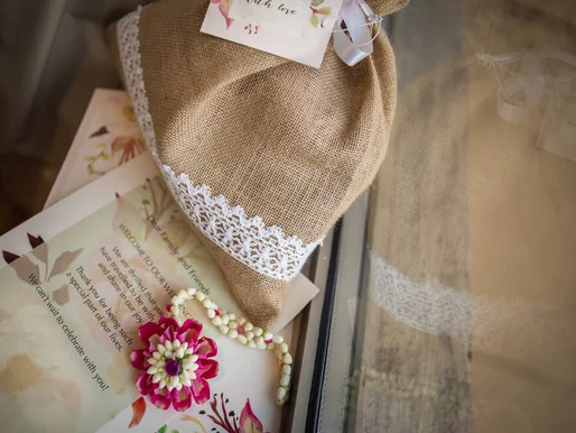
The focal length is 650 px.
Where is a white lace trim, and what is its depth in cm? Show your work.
Pixel: (201, 196)
Edge pixels: (118, 26), (281, 279)
Size in pixels = √((281 - 118)² + (279 - 26)²) = 301 px
True size ≈ 19.1 cm
Depth = focal length · true size / size in pixels = 650 · 19.1 / 301 = 41.2 cm
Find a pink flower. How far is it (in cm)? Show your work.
Pixel: (175, 364)
Edge pixels: (166, 316), (183, 411)
Size in pixels = √((183 - 166)² + (411 - 316)²) = 97 px
True size ≈ 6.0 cm
Depth = focal length · true size / size in pixels = 650 · 6.0 / 97 = 40.2 cm
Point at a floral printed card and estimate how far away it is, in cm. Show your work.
Pixel: (99, 143)
Edge pixels: (47, 206), (129, 97)
Size in pixels = √((129 - 47)² + (206 - 97)²) = 136 px
True size ≈ 10.6 cm
Depth = focal length · true size / size in pixels = 650 · 10.6 / 136 = 50.7 cm
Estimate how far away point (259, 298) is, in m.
0.423
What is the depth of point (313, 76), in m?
0.396
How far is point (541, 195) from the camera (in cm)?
36.3
